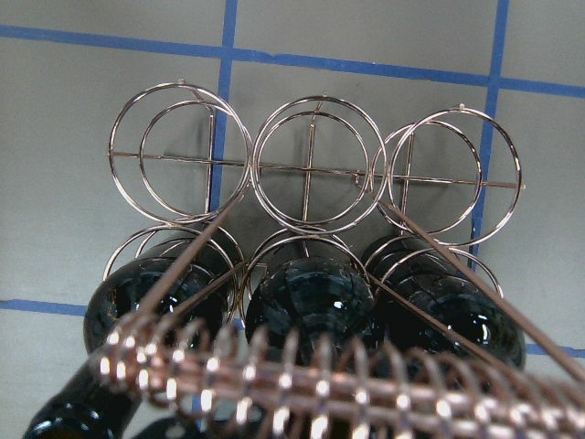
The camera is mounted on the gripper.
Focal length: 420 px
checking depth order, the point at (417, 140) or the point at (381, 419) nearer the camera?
The point at (381, 419).

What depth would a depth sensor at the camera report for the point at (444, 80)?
0.369 m.

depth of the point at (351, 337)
0.197 m.

